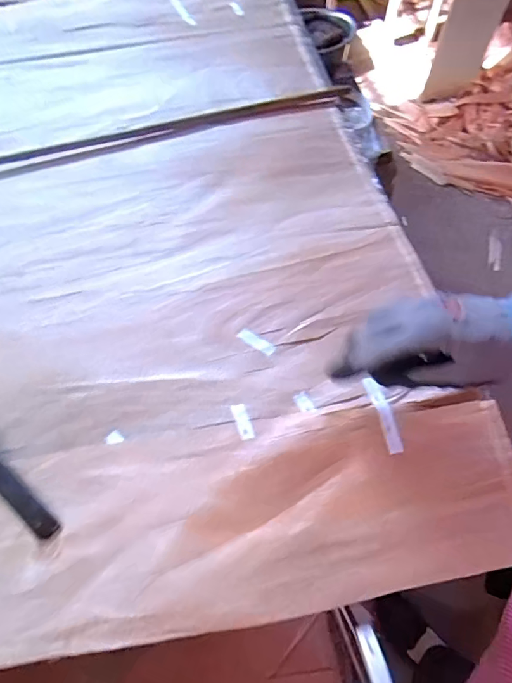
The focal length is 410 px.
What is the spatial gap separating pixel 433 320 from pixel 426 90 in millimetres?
2114

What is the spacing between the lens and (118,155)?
64.4 cm

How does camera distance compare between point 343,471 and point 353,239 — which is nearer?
point 343,471

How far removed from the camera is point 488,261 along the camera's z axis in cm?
148.8

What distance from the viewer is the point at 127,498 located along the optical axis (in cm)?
39.3

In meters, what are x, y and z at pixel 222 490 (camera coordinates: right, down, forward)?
(-0.032, 0.139, 0.386)

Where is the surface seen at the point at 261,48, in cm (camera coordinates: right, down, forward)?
(1.0, -55.8, 78.8)

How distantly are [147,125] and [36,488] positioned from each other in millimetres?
570

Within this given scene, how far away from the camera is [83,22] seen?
85.6 cm

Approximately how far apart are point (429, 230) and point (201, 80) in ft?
3.722

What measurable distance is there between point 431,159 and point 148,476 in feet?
5.915

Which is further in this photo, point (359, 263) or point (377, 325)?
point (359, 263)

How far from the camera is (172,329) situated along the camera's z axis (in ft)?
1.571

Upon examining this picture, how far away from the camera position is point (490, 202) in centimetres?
159.9

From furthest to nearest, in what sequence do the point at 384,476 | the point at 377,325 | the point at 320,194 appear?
the point at 320,194
the point at 384,476
the point at 377,325

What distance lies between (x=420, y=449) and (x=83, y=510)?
32.7 centimetres

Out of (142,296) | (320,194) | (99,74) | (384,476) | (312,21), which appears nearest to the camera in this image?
(384,476)

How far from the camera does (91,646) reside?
0.355 meters

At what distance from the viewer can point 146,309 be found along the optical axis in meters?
0.494

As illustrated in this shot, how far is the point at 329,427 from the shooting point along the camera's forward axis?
40.6 cm

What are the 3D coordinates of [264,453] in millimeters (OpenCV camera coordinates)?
(8, 109, 399)

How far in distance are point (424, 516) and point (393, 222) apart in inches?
14.30

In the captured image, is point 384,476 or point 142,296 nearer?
point 384,476
